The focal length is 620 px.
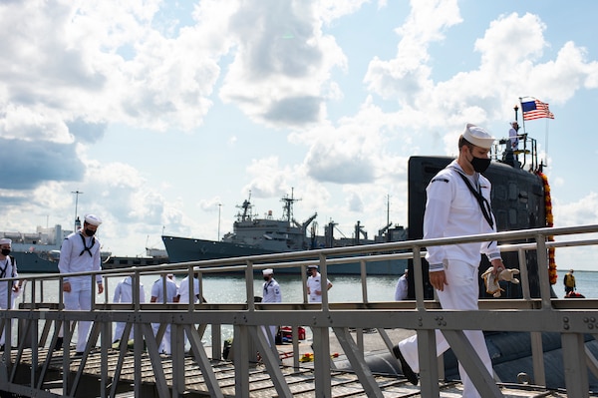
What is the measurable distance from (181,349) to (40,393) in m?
3.16

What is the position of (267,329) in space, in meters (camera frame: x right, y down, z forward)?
(-0.39, 1.62, 7.70)

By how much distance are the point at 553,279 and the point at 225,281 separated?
67695 millimetres

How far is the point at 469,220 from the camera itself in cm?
493

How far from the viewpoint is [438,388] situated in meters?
4.38

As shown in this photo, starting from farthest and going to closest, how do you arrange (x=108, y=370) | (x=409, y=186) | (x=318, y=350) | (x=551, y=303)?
(x=409, y=186) → (x=108, y=370) → (x=318, y=350) → (x=551, y=303)

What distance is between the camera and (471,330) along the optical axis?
4.25m

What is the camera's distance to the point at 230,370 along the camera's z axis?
745cm

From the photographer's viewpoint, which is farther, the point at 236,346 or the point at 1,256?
the point at 1,256

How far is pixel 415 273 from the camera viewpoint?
448 centimetres

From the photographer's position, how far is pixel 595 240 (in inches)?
183

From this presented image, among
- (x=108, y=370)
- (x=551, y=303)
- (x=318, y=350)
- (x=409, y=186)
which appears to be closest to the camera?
(x=551, y=303)

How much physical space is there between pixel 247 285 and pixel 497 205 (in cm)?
709

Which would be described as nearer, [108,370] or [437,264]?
[437,264]

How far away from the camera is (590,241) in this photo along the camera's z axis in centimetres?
473

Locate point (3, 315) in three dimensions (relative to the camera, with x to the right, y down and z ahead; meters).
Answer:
(-4.51, 1.78, 9.48)

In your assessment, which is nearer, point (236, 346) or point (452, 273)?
point (452, 273)

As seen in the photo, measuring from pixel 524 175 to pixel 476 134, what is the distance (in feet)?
26.5

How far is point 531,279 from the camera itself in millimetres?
12234

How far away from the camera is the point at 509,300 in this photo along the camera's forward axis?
5.69 metres

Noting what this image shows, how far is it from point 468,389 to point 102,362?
14.7 ft

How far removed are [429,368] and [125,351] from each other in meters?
3.82

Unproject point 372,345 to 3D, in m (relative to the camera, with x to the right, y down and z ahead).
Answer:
(1.34, 2.69, 11.41)
